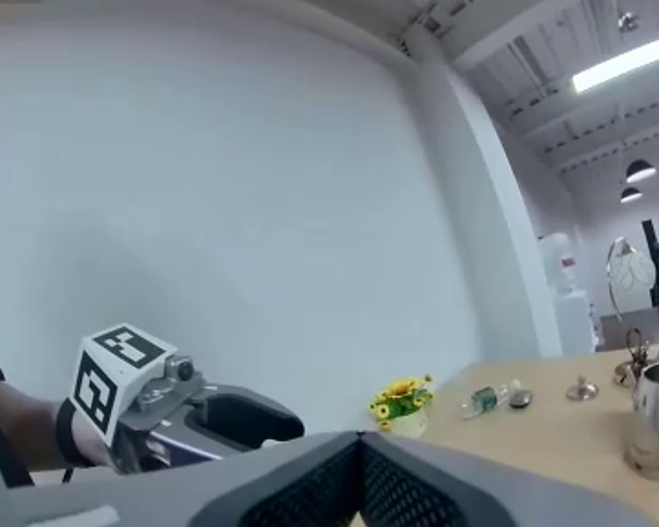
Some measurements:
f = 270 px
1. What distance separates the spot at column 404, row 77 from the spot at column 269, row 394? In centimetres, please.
around 202.1 cm
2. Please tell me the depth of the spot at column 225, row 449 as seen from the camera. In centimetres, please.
around 16.5 cm
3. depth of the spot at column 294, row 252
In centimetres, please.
around 85.2 cm
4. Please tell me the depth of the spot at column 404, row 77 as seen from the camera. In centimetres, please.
around 168.7 cm
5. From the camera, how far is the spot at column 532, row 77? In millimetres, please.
around 2128 mm
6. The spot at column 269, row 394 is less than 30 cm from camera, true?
no
